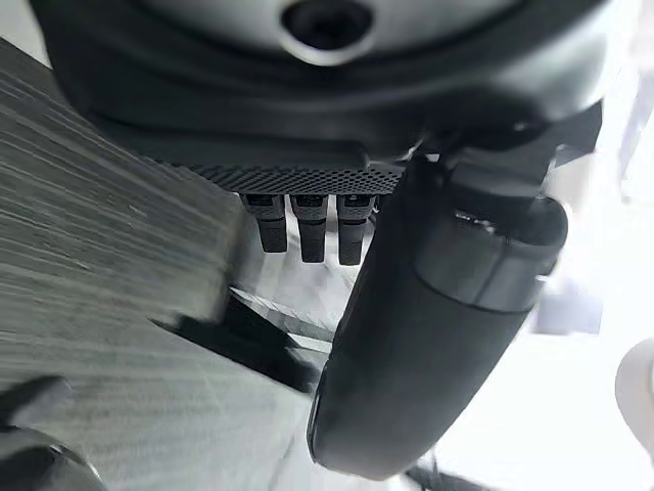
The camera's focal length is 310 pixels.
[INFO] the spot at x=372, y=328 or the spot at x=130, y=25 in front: spot at x=130, y=25
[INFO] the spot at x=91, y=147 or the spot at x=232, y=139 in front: spot at x=232, y=139
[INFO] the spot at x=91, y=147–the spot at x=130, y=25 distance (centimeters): 69.4
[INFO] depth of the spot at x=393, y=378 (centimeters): 7.3
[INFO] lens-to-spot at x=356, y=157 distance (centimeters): 6.2
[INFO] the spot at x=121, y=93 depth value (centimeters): 5.8
